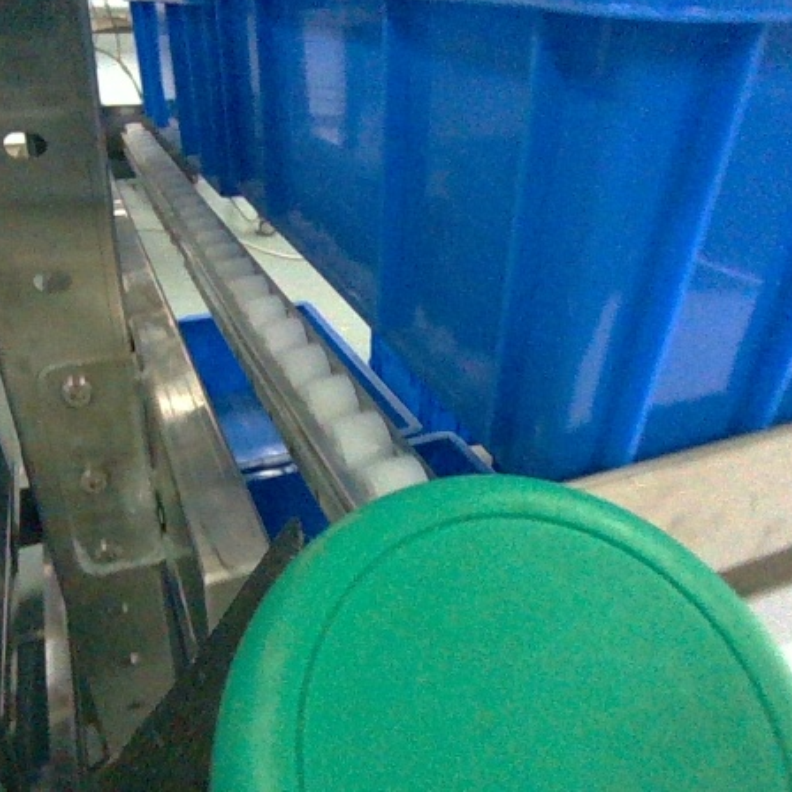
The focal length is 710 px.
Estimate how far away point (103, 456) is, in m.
0.309
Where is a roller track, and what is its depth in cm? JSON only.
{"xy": [297, 370], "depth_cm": 36.0}
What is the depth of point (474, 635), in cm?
6.9
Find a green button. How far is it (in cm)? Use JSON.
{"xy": [517, 649], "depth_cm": 6.8}
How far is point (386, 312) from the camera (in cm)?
33.0
